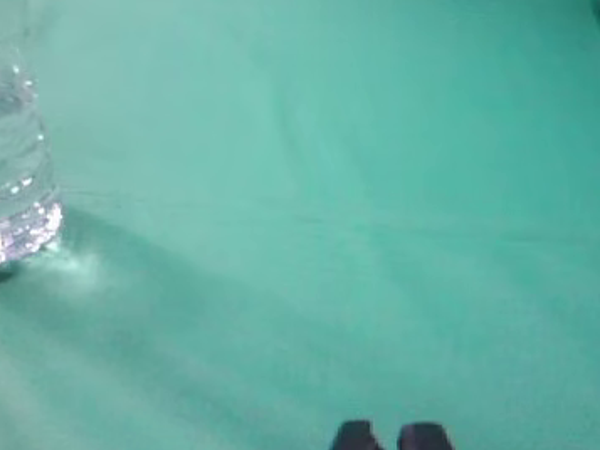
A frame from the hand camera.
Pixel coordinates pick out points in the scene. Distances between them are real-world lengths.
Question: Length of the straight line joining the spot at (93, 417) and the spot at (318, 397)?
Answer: roughly 78mm

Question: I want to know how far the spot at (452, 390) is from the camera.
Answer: roughly 305mm

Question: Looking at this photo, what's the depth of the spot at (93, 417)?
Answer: roughly 295mm

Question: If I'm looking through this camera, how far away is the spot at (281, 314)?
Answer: roughly 336mm

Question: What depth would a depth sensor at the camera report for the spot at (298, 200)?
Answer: roughly 401mm

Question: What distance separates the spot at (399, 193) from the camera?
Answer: roughly 408mm

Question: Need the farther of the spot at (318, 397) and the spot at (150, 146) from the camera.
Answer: the spot at (150, 146)

